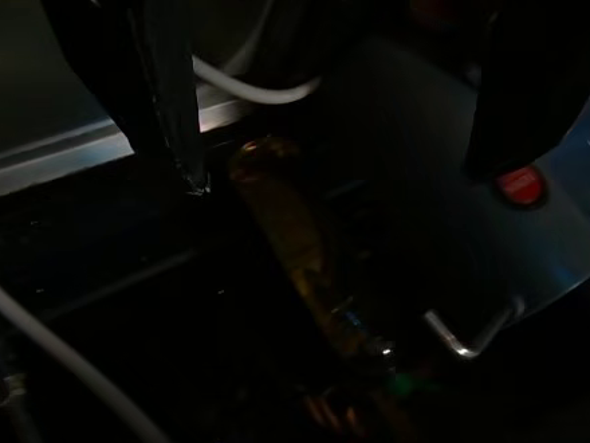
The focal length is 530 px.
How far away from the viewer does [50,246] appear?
1.436ft

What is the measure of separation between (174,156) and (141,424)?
0.815ft

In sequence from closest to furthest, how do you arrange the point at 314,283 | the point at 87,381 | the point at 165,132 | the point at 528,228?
the point at 165,132 < the point at 87,381 < the point at 528,228 < the point at 314,283

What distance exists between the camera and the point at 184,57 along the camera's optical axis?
8.9cm

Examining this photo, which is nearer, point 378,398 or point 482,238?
point 482,238

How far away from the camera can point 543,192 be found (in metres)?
0.40

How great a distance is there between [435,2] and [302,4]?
3.70 inches

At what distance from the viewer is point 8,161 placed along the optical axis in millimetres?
372

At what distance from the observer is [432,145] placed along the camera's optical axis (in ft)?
1.32

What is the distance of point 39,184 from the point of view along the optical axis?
39.7cm

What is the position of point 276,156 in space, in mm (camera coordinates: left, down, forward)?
(19, -63, 526)

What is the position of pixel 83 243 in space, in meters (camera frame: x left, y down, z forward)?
(0.184, 0.020, 0.456)

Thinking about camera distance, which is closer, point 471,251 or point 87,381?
point 87,381

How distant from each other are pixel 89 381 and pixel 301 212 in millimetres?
262

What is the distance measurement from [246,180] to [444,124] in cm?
18.8

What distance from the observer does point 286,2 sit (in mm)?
383

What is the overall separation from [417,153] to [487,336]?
15.2cm

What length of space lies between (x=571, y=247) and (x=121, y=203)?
36.4cm

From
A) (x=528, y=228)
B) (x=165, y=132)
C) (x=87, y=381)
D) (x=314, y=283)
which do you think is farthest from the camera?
(x=314, y=283)

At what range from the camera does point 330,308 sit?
1.567 feet

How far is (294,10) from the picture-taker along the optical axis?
0.39 metres

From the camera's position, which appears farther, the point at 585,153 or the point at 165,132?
the point at 585,153

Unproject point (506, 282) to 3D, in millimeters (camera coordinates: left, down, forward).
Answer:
(-150, 44, 376)
